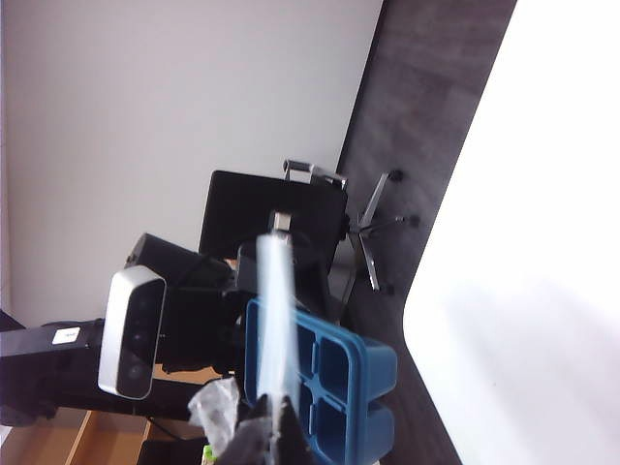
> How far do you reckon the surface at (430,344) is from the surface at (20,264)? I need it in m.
3.472 metres.
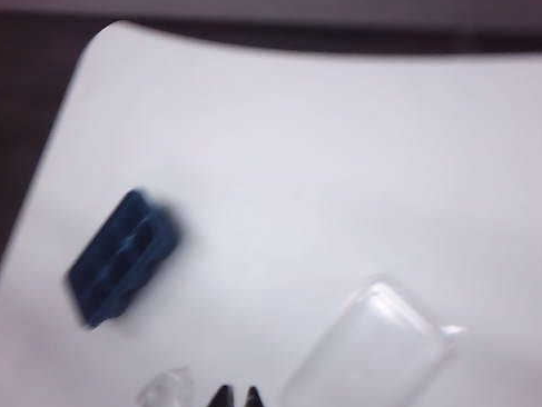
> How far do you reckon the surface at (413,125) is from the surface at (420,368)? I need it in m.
0.159 metres.
